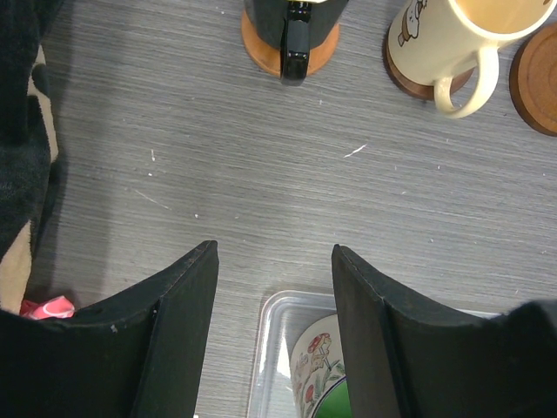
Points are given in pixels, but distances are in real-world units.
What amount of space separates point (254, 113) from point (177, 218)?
0.118 metres

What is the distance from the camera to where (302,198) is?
319mm

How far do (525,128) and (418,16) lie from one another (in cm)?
17.0

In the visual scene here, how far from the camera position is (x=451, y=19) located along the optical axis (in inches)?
8.84

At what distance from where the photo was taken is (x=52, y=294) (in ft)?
1.006

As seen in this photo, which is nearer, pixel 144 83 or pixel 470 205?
pixel 144 83

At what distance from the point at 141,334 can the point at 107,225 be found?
0.273 m

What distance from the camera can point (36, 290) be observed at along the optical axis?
305 mm

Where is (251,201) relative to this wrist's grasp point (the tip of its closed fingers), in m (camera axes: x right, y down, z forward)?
(-0.024, -0.025, 0.166)

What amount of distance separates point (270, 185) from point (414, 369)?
0.261 meters

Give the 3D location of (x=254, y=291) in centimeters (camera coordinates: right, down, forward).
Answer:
(-2.3, 7.5, 31.8)

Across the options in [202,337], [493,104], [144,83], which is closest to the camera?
[202,337]

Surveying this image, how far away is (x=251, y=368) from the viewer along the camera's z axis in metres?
0.320

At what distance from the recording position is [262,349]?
320 mm

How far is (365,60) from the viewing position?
0.319 metres

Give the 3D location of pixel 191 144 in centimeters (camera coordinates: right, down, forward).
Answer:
(-7.9, -5.9, 31.1)

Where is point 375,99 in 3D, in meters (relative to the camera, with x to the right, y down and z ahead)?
(0.091, -0.104, 0.320)

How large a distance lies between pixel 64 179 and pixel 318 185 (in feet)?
0.753

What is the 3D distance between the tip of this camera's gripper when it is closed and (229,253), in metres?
0.173

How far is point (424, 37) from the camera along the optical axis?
257 mm

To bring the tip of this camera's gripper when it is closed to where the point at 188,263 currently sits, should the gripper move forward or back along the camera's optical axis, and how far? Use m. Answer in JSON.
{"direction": "back", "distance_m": 0.034}

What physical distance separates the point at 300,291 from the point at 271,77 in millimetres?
199

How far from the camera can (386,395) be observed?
77 millimetres

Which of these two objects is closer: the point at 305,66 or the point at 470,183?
the point at 305,66

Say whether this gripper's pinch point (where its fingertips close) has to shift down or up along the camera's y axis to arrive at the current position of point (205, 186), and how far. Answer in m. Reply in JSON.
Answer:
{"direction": "up", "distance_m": 0.038}

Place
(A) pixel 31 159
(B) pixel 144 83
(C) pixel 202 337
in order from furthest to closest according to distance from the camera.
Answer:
1. (B) pixel 144 83
2. (A) pixel 31 159
3. (C) pixel 202 337

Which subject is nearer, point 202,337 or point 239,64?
point 202,337
